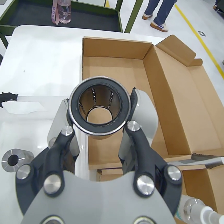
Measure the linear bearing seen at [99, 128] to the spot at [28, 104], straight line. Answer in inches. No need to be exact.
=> About 7 in.
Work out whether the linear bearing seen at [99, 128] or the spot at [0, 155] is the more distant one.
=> The spot at [0, 155].
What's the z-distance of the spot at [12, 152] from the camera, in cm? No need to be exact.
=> About 21 cm.
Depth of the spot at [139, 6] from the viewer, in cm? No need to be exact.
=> About 47 cm.
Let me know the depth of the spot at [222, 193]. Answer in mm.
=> About 255 mm.
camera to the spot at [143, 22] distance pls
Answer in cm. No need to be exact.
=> About 158 cm.
